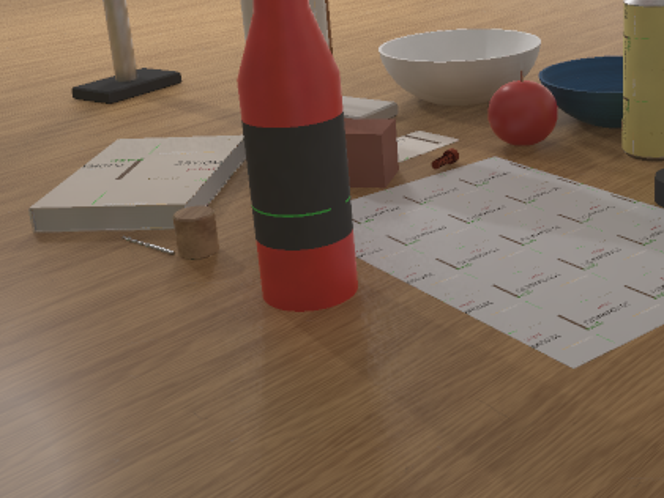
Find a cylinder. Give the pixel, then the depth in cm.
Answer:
[196,232], 67.5 cm

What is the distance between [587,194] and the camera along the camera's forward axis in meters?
0.732

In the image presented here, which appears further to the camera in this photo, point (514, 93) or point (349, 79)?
point (349, 79)

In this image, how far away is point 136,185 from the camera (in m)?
0.783

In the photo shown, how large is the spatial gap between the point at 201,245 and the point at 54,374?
15.8 cm

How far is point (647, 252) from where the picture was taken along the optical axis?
62.4 cm

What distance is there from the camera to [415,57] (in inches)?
42.64

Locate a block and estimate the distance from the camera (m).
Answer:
(371, 152), 0.778 m

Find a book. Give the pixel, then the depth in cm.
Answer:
(139, 185), 78.3 cm

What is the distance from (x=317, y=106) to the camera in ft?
1.802

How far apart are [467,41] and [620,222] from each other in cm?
47.4

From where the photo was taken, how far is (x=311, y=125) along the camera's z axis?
21.69 inches

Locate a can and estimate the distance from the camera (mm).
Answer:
(656,74), 757 mm

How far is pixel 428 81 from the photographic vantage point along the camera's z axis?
3.160 feet

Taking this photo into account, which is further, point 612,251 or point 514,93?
point 514,93

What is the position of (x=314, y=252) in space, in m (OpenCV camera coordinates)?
(-0.010, 0.002, 0.580)

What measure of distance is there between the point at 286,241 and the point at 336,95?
0.298 feet

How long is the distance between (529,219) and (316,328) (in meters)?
0.206

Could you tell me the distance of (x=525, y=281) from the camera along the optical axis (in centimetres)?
60.3

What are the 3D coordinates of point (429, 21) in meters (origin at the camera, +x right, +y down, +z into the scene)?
(0.150, -0.352, 1.485)
